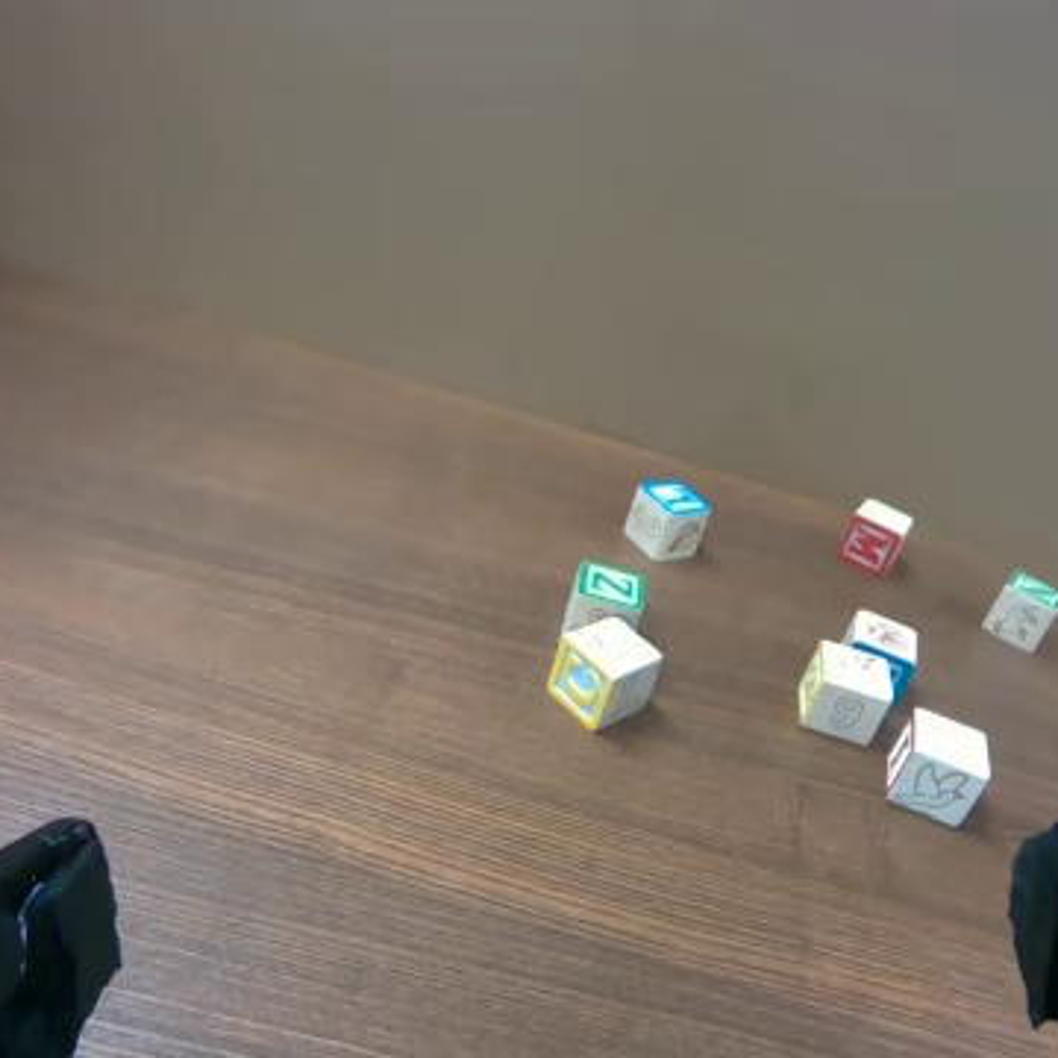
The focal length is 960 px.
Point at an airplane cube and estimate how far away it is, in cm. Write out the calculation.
Location: (941, 750)
Edge pixels: (894, 750), (984, 786)
Span in pixels = √((984 - 894)² + (786 - 750)²) = 97 px
Real span ≈ 3.6 cm
Depth = focal length · real span / span in pixels = 960 · 3.6 / 97 = 35.6 cm
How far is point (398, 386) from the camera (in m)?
0.614
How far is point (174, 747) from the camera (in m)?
0.316
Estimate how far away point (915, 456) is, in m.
0.612
